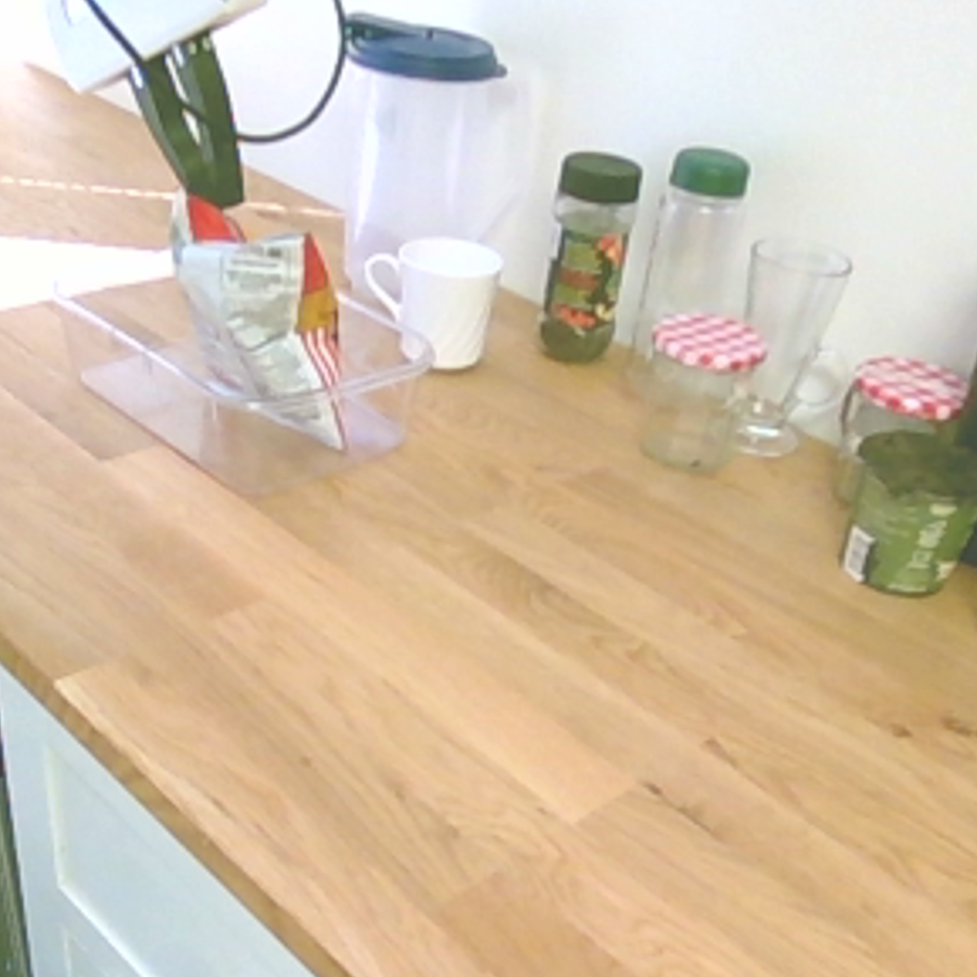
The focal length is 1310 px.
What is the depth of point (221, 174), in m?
0.848
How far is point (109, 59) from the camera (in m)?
0.851
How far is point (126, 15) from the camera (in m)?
0.818
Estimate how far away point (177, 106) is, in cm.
84.7
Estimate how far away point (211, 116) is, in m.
0.832
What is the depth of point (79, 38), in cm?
86.2
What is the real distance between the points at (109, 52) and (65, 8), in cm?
4.9
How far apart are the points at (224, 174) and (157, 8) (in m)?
0.101
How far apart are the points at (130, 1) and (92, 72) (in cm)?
7.4
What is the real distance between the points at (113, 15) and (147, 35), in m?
0.034
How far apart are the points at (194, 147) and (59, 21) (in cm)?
12.7
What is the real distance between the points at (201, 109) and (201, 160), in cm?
3.2
